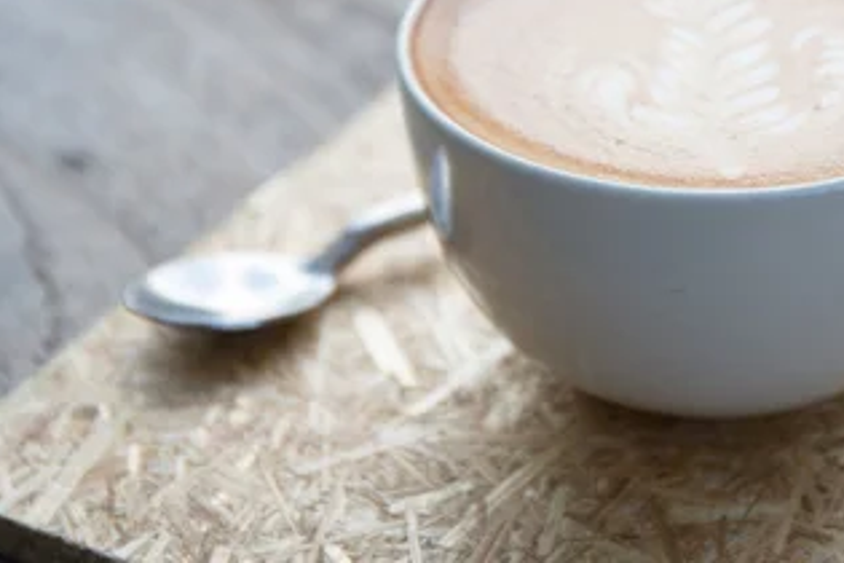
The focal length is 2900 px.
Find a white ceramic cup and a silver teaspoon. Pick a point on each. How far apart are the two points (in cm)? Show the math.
White ceramic cup: at (772, 245), depth ≈ 45.2 cm
Silver teaspoon: at (261, 277), depth ≈ 52.2 cm
Gap across the image ≈ 8.9 cm
Depth gap = 52.2 - 45.2 = 7.0 cm
Straight-line distance = √(gap across the image² + depth gap²) = √(8.9² + 7.0²) = 11.3 cm
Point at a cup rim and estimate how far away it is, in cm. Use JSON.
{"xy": [700, 191], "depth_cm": 44.7}
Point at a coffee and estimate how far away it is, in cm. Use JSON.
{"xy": [716, 44], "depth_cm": 49.2}
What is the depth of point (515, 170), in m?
0.457
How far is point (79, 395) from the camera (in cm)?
49.7
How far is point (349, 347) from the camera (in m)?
0.513
